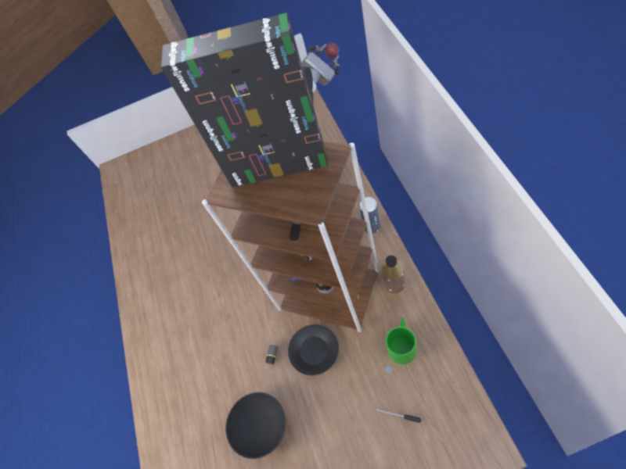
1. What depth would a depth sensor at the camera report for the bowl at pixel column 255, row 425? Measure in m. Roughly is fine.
1.3
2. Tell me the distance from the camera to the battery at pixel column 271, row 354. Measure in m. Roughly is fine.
1.4
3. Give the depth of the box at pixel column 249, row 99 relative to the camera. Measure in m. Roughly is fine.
0.8
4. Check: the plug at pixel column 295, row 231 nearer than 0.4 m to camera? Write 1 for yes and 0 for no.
0
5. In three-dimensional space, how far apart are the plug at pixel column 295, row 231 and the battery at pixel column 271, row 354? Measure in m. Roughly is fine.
0.5
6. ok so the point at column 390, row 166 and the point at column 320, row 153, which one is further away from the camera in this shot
point at column 390, row 166
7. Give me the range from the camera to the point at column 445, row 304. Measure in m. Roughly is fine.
2.0
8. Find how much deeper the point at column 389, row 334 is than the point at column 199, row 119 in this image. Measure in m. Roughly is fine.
0.5
